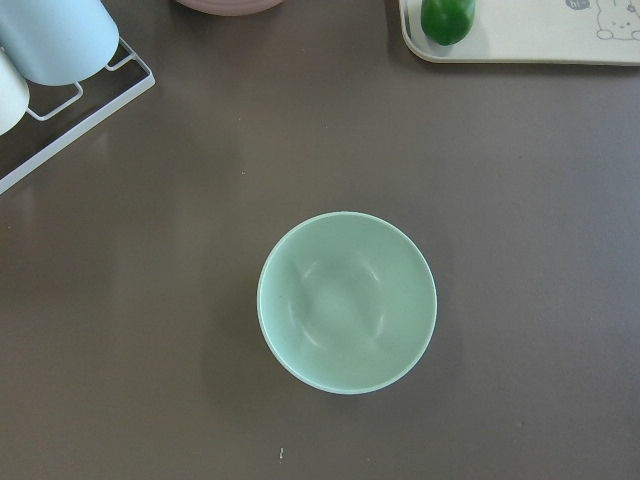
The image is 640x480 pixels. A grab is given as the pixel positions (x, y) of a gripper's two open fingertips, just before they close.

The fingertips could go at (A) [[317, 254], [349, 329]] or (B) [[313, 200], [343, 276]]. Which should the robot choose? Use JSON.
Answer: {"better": "B", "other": "too_narrow"}

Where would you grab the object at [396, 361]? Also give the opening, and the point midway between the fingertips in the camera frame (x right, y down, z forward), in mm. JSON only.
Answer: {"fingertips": [[359, 330], [393, 390]], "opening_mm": 52, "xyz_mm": [44, 92, 362]}

